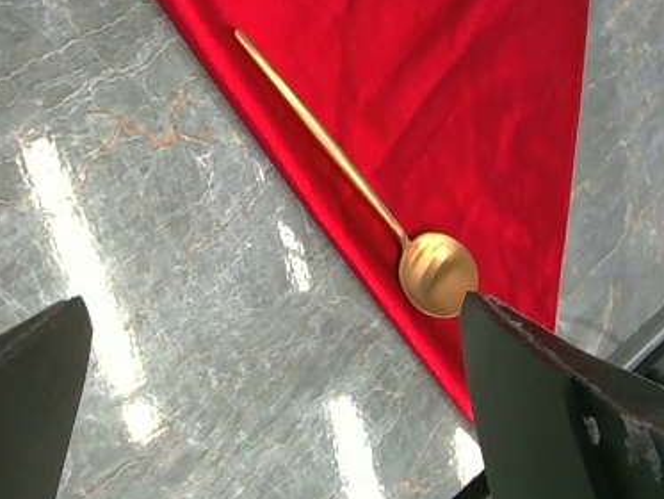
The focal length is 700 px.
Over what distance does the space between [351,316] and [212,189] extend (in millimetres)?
118

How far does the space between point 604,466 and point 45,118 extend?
0.25 meters

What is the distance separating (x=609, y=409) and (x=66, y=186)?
0.801 ft

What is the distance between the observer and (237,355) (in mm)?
351

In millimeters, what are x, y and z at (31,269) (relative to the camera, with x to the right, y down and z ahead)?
(-123, 8, 277)

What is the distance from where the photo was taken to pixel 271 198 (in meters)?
0.35

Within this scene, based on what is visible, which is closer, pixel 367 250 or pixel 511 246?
pixel 367 250

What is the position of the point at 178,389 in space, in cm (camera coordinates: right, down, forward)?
(-7.3, 6.7, 33.2)

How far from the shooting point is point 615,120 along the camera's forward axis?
1.813ft

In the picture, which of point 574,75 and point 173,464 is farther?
point 574,75

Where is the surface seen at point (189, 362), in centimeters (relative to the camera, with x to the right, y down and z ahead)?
(-6.9, 5.4, 33.4)

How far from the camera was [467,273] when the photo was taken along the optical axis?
16.71 inches

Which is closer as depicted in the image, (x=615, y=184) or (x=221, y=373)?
(x=221, y=373)

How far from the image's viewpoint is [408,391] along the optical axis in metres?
0.44

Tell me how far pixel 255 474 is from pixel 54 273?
0.16 meters

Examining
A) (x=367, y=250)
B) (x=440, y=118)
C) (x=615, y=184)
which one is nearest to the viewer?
(x=367, y=250)

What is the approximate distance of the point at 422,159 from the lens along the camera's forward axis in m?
0.41

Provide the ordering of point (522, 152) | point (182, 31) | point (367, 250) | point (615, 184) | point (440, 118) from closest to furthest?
1. point (182, 31)
2. point (367, 250)
3. point (440, 118)
4. point (522, 152)
5. point (615, 184)

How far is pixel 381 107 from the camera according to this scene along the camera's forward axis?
38.7cm

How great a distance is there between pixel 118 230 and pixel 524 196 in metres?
0.29

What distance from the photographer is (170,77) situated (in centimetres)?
30.3

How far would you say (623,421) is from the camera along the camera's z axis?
0.08m
